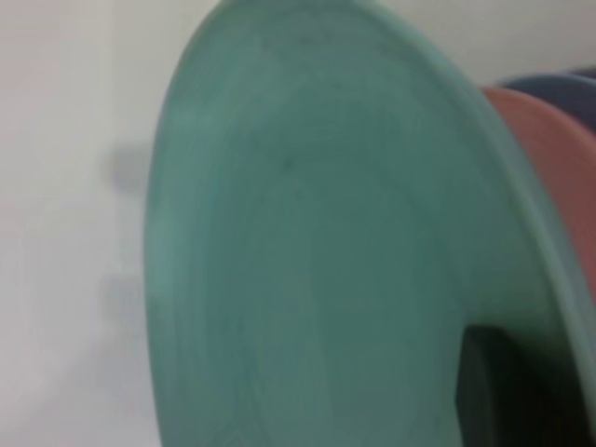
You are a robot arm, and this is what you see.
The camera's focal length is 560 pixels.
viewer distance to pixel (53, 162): 31.5 cm
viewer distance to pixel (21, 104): 30.7 cm
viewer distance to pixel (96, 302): 32.9 cm
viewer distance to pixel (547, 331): 12.4 cm
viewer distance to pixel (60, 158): 31.6 cm
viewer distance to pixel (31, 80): 30.8 cm
